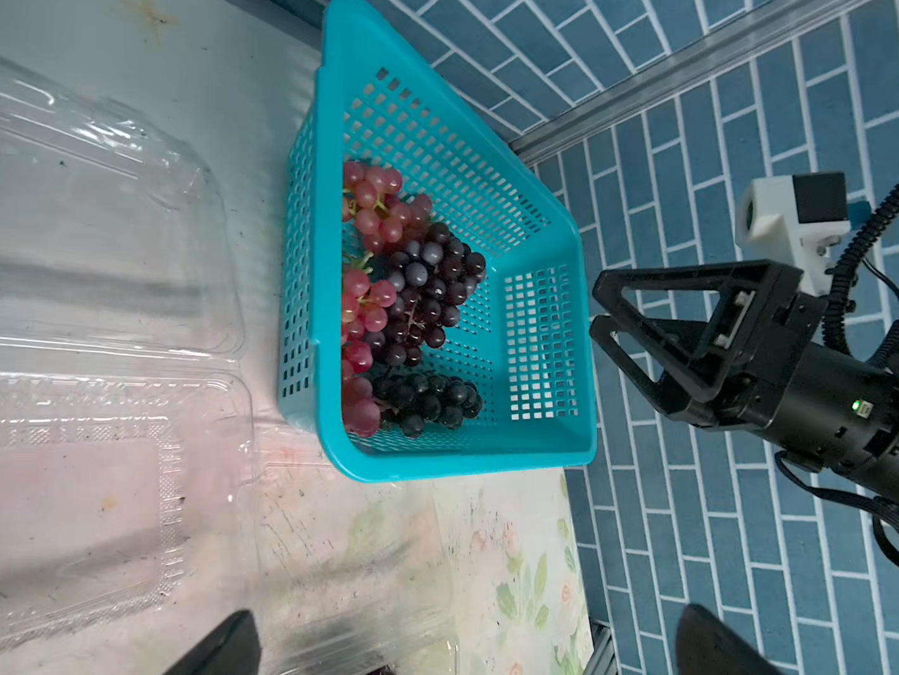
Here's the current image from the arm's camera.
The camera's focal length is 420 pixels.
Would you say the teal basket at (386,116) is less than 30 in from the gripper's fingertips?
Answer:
Yes.
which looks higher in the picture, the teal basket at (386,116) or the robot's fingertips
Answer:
The teal basket at (386,116).
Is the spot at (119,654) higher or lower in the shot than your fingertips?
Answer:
Lower.
